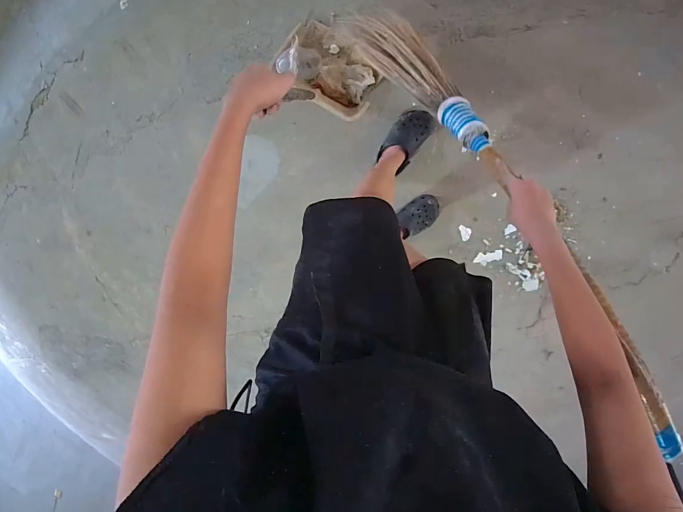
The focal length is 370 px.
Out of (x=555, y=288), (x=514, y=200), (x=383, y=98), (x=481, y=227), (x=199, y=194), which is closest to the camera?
(x=199, y=194)

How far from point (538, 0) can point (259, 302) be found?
4.517 feet

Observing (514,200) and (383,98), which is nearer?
(514,200)

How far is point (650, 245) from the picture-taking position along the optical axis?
3.433 feet

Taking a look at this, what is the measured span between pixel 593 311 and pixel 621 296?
123.6 cm

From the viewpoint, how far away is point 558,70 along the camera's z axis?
2.633 ft

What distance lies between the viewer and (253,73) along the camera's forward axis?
0.37 m

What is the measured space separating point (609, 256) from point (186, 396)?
140.4cm

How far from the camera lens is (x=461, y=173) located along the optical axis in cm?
104.1

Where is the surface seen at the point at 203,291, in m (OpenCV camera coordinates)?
(-0.116, 0.029, 0.288)

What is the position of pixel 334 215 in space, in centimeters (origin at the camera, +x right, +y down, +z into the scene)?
(-1.2, -7.2, 64.2)

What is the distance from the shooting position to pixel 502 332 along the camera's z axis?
137.0 cm

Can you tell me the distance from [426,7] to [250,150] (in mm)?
664

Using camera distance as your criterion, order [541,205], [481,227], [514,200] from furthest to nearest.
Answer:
[481,227] → [514,200] → [541,205]

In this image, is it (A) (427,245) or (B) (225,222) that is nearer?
(B) (225,222)

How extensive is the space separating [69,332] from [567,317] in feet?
7.47

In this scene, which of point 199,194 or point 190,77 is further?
point 190,77

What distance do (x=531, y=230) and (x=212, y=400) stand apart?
0.41 m

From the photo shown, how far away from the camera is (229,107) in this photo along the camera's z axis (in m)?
0.34

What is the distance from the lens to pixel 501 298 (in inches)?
50.40

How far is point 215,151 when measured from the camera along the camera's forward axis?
0.33m

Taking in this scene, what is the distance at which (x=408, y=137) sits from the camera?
38.70 inches

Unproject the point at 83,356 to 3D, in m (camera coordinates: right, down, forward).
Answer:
(-1.563, 0.567, 1.718)
